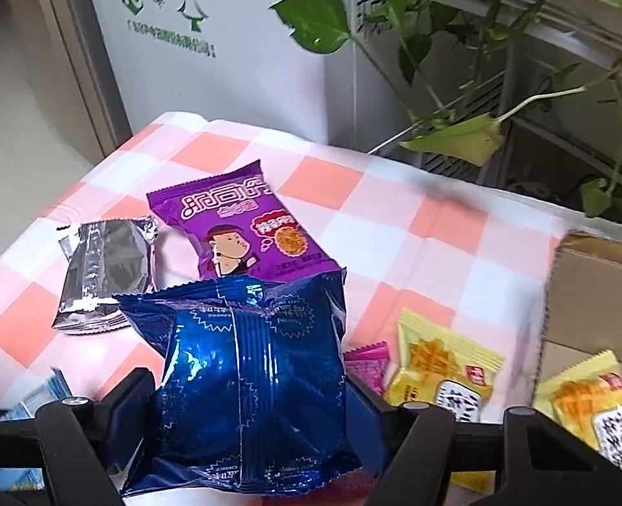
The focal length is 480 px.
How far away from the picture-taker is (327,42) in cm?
28.6

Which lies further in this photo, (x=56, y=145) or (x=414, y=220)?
(x=56, y=145)

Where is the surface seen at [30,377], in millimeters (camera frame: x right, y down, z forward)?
(-173, 78, 259)

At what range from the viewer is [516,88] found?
1.723 ft

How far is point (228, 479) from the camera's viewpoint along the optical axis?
12.1 cm

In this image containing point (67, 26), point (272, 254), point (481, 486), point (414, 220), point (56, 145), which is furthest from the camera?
point (56, 145)

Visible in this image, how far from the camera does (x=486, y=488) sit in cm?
21.2

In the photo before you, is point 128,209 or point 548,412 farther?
point 128,209

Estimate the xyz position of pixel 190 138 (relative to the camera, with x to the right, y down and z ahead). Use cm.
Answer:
(-11.5, -11.1, 44.9)

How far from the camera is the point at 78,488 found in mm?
59

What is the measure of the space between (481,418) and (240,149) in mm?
307

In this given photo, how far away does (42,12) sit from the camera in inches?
25.30

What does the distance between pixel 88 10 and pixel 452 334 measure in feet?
2.53

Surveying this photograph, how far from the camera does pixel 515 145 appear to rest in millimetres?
607

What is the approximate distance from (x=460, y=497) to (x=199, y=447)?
0.15 m

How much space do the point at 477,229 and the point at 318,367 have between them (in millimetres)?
256

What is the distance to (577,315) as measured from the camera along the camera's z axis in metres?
0.24

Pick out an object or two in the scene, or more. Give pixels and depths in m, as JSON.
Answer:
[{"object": "dark blue packet", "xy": [253, 384], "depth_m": 0.127}]
